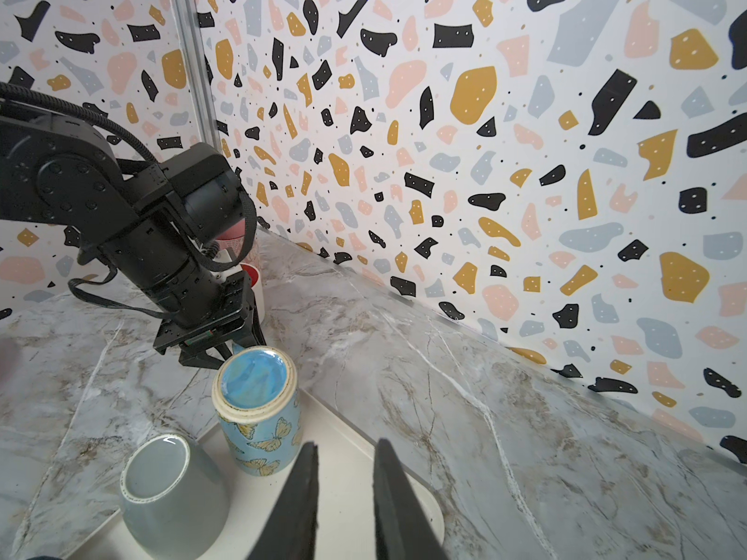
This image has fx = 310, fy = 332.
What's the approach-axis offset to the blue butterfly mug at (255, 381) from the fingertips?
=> About 17.7cm
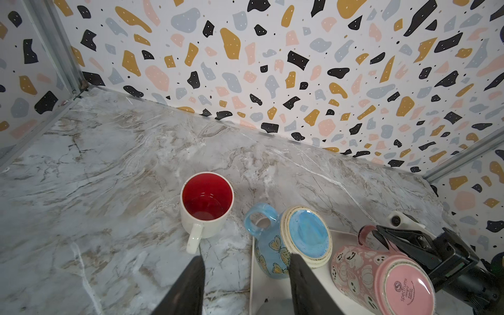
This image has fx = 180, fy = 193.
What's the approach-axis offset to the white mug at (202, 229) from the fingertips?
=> About 13.0cm
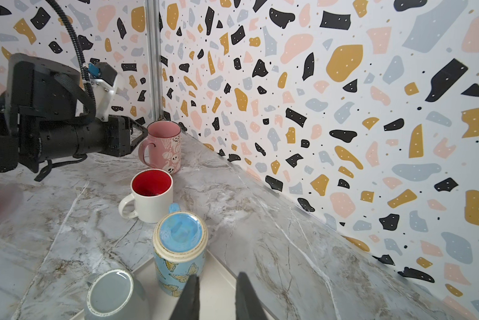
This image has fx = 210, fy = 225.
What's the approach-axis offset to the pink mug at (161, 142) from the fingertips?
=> About 41.4cm
